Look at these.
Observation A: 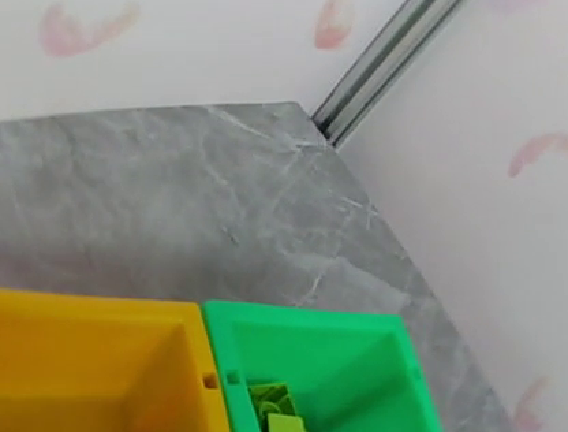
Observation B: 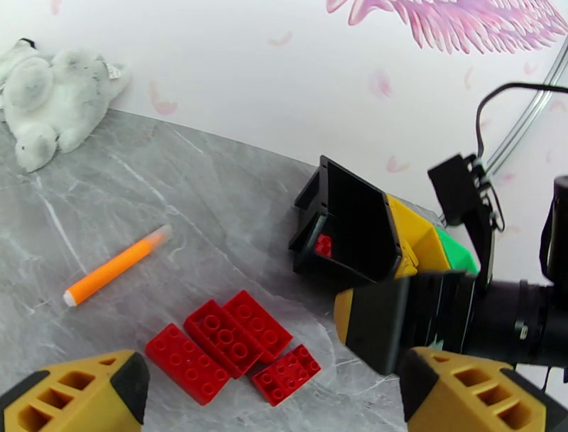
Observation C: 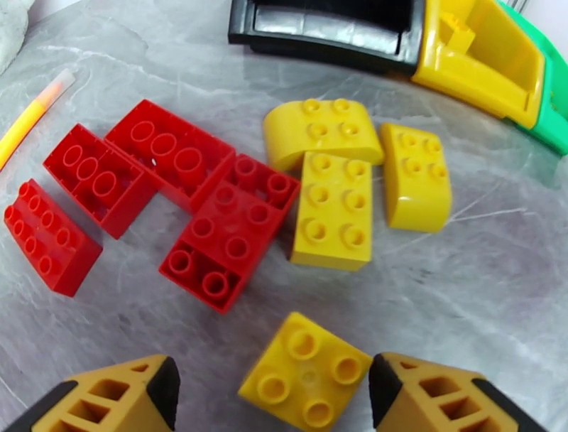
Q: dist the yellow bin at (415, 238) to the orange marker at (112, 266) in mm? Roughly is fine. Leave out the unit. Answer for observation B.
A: 454
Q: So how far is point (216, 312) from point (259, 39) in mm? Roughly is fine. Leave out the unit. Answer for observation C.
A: 152
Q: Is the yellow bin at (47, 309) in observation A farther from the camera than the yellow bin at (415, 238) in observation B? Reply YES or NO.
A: NO
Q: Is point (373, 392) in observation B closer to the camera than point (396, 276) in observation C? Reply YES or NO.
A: NO
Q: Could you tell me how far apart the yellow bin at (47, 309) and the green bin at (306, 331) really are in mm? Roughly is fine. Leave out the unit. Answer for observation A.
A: 119
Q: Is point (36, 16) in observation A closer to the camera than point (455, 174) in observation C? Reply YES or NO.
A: NO
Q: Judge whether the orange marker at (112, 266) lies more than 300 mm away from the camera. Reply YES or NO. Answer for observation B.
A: NO
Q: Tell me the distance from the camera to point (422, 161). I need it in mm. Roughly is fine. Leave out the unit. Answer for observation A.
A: 540
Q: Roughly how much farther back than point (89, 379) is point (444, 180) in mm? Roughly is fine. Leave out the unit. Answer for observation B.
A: 114
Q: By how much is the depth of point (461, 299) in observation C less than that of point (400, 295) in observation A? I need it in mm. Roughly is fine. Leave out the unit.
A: 318
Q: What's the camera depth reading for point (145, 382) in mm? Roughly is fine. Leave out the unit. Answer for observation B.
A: 89
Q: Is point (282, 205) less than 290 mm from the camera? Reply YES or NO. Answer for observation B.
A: NO
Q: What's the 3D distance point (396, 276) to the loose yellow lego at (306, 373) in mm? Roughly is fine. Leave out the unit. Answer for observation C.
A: 75
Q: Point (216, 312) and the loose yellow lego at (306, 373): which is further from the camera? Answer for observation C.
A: point (216, 312)
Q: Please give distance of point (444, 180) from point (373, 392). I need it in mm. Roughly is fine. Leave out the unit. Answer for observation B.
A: 234
